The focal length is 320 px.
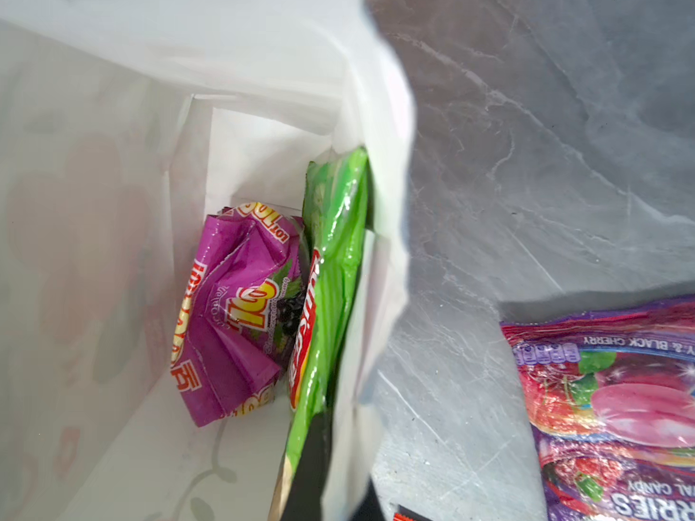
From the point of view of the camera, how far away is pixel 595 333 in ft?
0.745

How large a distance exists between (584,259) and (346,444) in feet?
0.820

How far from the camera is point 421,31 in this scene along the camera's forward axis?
31.7 cm

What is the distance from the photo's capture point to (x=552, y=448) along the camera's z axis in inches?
9.12

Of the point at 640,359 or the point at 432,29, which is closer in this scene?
the point at 640,359

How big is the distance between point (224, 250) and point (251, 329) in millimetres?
51

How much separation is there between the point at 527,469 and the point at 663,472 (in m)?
0.079

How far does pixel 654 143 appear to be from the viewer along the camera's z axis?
0.239m

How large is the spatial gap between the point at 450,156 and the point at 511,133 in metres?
0.051

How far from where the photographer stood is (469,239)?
282mm

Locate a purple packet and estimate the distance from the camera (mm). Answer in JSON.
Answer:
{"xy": [236, 310], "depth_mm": 204}

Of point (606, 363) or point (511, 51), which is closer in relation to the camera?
point (606, 363)

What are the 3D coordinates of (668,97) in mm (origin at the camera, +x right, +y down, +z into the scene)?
(230, -110, 238)

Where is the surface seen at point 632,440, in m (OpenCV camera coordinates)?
(0.171, 0.101, 0.207)

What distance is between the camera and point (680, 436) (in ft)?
0.649

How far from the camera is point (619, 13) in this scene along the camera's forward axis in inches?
10.00

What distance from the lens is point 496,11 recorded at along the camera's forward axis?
0.291 meters

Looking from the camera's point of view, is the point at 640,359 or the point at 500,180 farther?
the point at 500,180
